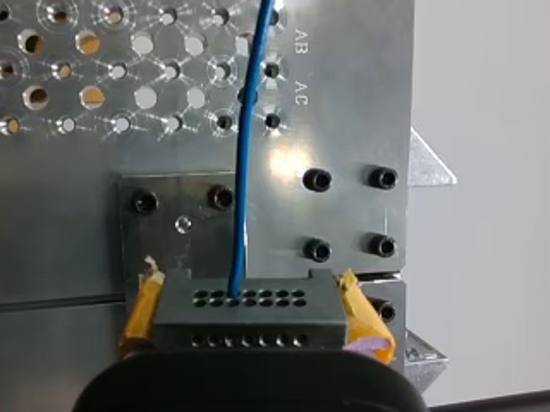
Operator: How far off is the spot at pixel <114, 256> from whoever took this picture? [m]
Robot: About 0.203 meters.
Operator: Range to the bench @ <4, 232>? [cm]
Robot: The bench @ <4, 232> sits about 19.1 centimeters away.
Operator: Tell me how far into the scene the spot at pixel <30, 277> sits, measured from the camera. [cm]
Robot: It's roughly 19.6 centimeters from the lens.
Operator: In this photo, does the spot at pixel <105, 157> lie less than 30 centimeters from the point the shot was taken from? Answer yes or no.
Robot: yes
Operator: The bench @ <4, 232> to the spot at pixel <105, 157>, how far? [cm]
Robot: 4.8 centimeters or so.
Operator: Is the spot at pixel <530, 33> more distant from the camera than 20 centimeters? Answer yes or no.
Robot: yes
